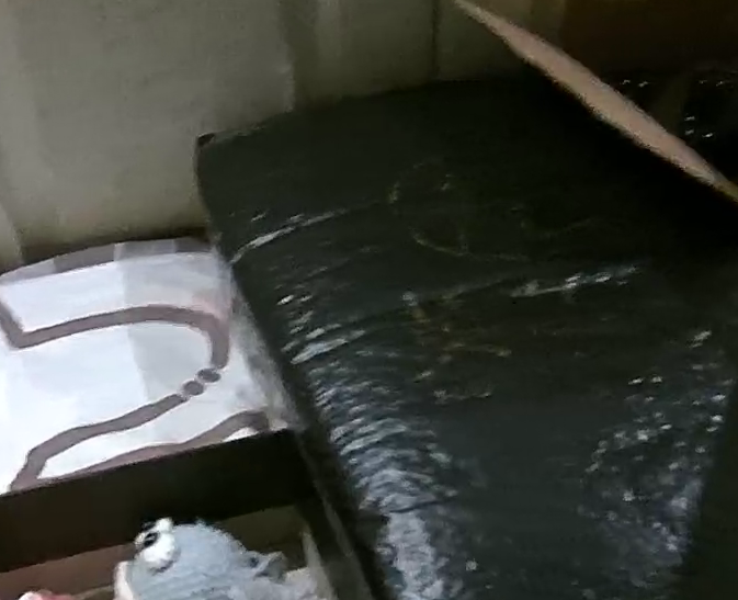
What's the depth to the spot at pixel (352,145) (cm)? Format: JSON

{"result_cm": 44.8}

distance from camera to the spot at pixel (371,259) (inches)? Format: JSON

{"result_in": 14.6}

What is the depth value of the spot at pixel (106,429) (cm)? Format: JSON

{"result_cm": 39.6}

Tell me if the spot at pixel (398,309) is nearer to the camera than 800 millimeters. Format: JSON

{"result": true}

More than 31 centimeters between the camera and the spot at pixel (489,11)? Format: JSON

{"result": true}

